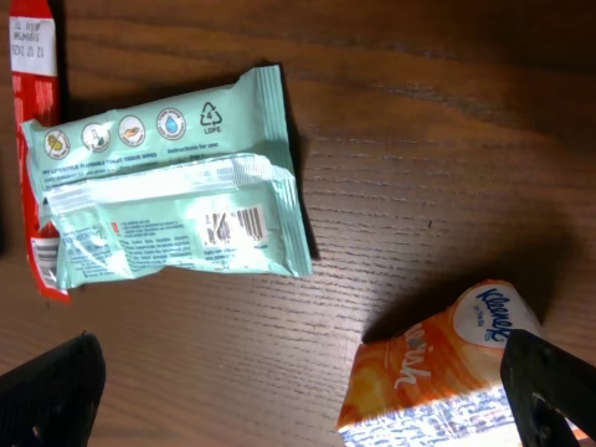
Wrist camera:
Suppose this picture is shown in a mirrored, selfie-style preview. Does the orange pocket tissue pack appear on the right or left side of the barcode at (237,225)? left
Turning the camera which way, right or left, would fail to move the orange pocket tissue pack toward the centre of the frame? left
